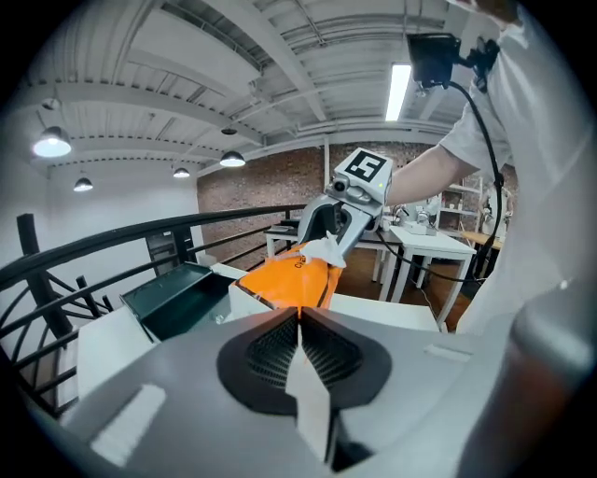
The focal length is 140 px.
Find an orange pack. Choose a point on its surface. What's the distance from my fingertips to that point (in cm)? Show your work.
Where the fingertips would meet: at (308, 303), depth ~ 11.0 cm
Orange pack: at (283, 283), depth ~ 11.8 cm
Forward = object depth - fingertip depth = 11.8 - 11.0 = 0.8 cm
Right of the fingertips ~ -2.2 cm
Down from the fingertips ~ -1.5 cm
Total distance = sqrt(forward**2 + right**2 + down**2) = sqrt(0.8**2 + (-2.2)**2 + (-1.5)**2) = 2.8 cm
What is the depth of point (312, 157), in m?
3.180
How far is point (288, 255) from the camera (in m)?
0.148
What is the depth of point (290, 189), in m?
3.548
